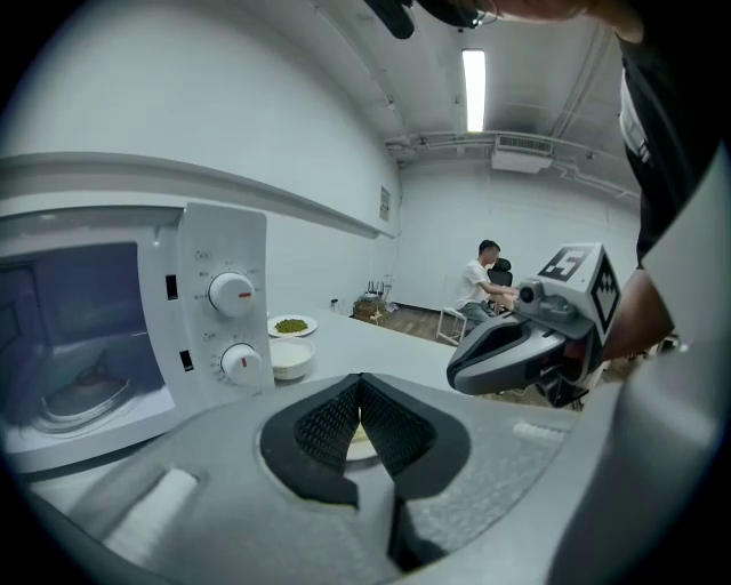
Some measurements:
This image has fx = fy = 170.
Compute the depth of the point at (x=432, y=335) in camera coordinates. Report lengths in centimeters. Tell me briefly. Measured from the camera, the point at (x=432, y=335) is 231cm away.
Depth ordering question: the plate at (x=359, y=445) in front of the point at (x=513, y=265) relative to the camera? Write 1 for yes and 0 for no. 1
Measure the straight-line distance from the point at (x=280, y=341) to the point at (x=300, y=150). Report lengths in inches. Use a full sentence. Going straight from the point at (x=280, y=341) to the point at (x=300, y=150) covers 65in.
